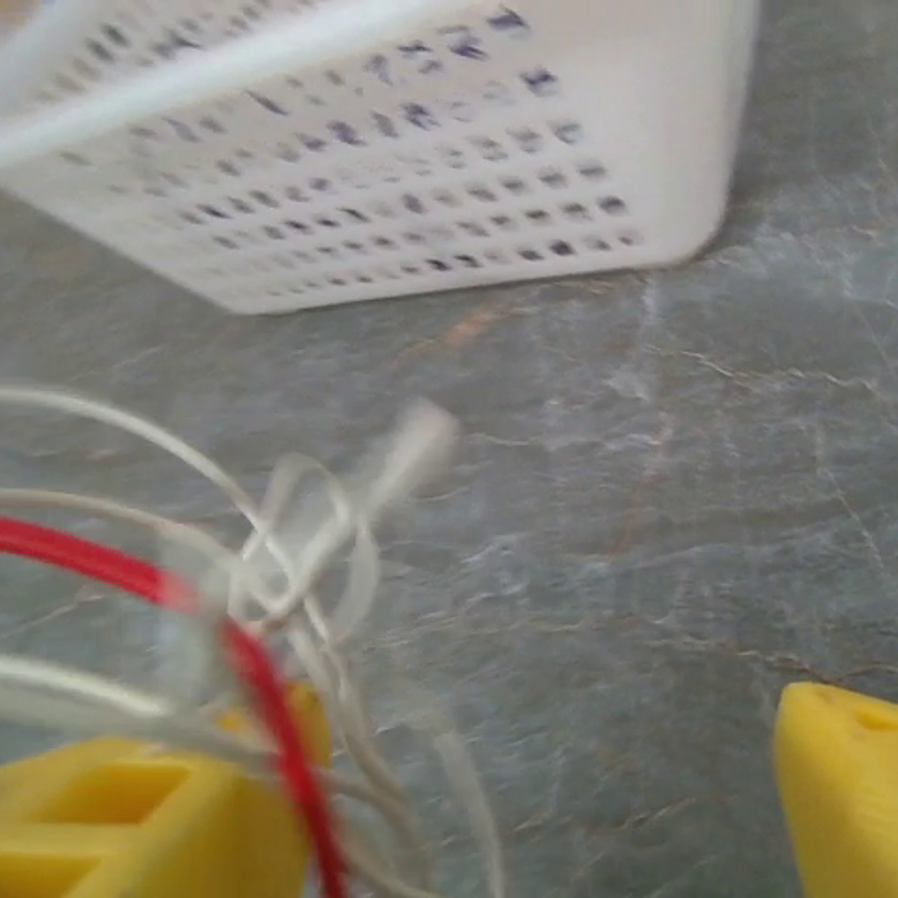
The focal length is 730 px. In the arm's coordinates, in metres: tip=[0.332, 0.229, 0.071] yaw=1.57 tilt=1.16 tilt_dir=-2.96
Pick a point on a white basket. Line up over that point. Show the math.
White basket: pixel (345, 150)
Where the gripper would land: (671, 808)
Error right in the image ≈ -0.045 m
Error up in the image ≈ 0.134 m
Image right, in the arm's axes = (cos(yaw), sin(yaw)) = (cos(1.57), sin(1.57)) = (0.001, 1.000)
Image up, in the arm's axes = (-sin(yaw), cos(yaw)) = (-1.000, 0.001)
Move = error right × image right + error up × image up = -0.045 × (0.001, 1.000) + 0.134 × (-1.000, 0.001) = (-0.134, -0.045) m
Goal = tip + move = (0.332, 0.229) + (-0.134, -0.045) = (0.198, 0.184) m
Distance to move = √((-0.134)² + (-0.045)²) = 0.141 m
Lined up before moving (within 0.02 m)? 0.141 ≥ 0.02, so no
